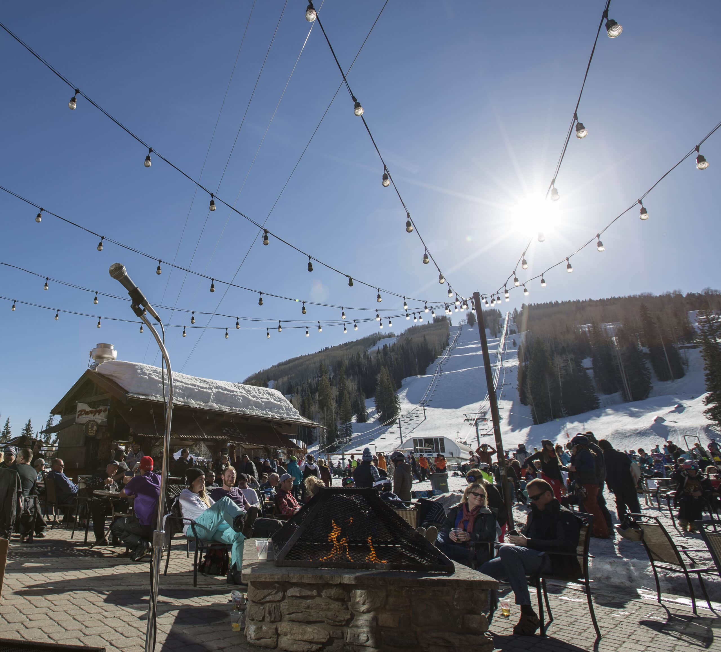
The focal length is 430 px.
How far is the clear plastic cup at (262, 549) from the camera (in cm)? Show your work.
Edge pixels: (261, 538), (261, 561)
Real size ≈ 21.5 cm
Size in the image = 561 - 538 = 23 px
Depth = focal length · real size / size in the image = 430 · 21.5 / 23 = 402.0 cm
